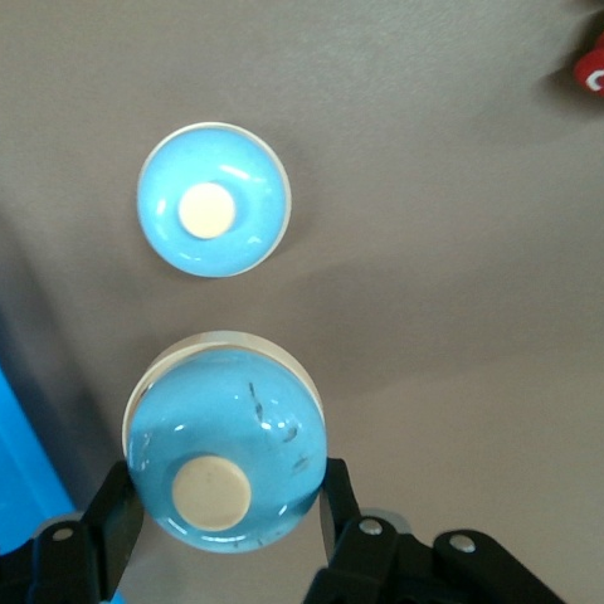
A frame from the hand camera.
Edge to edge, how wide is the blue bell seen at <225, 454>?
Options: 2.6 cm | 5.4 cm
5.4 cm
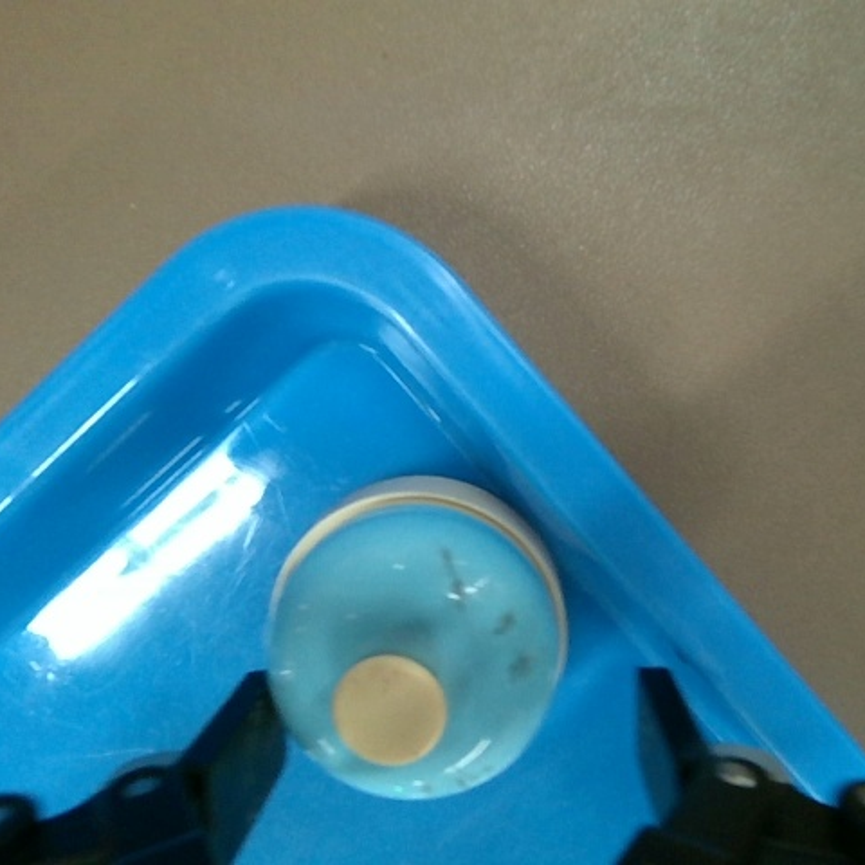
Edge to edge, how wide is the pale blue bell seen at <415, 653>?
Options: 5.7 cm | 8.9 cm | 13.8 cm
5.7 cm
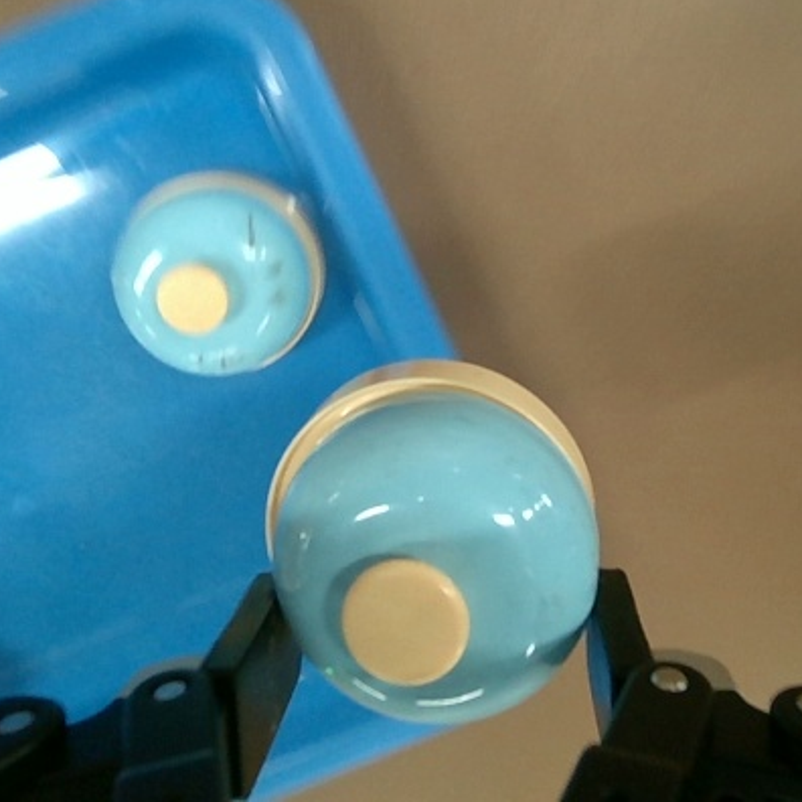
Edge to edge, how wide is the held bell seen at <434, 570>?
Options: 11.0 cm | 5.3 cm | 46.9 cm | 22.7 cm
5.3 cm
